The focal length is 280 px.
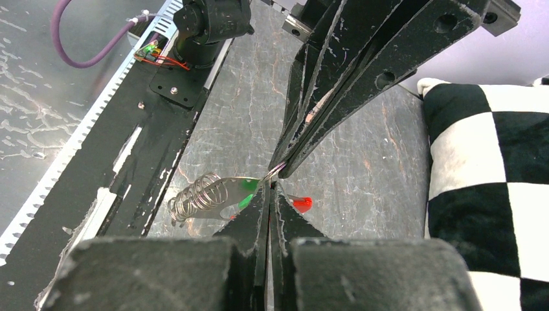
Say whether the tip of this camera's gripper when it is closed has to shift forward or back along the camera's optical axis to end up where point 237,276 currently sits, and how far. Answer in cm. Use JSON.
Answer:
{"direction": "back", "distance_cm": 10.6}

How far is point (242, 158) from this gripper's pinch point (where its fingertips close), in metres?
0.30

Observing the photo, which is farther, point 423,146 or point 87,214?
point 423,146

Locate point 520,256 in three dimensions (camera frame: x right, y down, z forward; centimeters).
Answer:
(37.0, 14.9, 41.5)

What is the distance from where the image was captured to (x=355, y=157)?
0.55 metres

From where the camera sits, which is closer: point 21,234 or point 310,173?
point 21,234

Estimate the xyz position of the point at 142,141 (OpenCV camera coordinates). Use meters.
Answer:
(-0.180, -0.020, 0.384)

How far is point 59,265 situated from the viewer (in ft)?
0.98

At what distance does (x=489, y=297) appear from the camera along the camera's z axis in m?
0.41

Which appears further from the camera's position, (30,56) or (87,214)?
(30,56)

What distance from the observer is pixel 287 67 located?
56.0 centimetres

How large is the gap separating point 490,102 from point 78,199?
712 mm

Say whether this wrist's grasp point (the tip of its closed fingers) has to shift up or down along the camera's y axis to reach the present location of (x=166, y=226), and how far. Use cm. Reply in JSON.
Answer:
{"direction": "down", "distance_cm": 7.4}

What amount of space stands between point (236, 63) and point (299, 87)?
0.36 metres

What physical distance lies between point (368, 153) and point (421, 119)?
236mm

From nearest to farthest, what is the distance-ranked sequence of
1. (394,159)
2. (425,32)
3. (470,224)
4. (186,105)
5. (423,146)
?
(425,32) < (186,105) < (470,224) < (394,159) < (423,146)

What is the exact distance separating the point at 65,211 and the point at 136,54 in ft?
0.78

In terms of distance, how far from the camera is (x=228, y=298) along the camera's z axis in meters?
0.04

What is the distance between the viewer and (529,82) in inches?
27.71

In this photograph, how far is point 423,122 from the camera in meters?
0.70

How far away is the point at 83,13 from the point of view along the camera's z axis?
16.10 inches

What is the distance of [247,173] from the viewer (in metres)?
0.44

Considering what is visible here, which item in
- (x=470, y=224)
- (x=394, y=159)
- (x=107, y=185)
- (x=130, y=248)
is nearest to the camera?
(x=130, y=248)

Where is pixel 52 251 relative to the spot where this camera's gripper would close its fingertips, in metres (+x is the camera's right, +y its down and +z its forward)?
(-0.239, 0.086, 0.152)

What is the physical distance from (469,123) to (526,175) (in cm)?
13.6

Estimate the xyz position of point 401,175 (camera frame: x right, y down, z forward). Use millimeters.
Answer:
(273, 40, 596)
